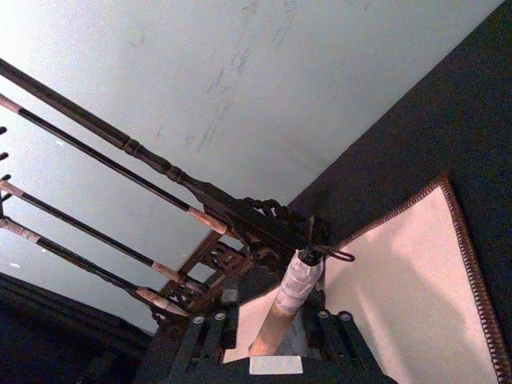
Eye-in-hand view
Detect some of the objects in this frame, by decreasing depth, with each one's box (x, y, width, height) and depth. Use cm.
black curtain: [0, 274, 151, 110]; 93.6 cm
white cloth mat: [224, 185, 273, 199]; 19.5 cm

